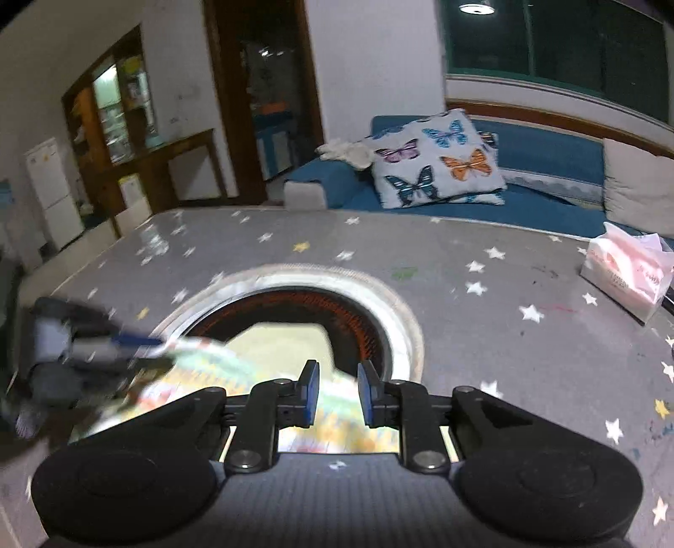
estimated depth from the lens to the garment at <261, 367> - 277 millimetres
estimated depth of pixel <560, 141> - 1210 millimetres
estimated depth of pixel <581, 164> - 1201 millimetres
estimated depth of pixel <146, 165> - 1757 millimetres
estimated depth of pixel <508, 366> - 242 millimetres
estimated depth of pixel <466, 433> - 70 millimetres
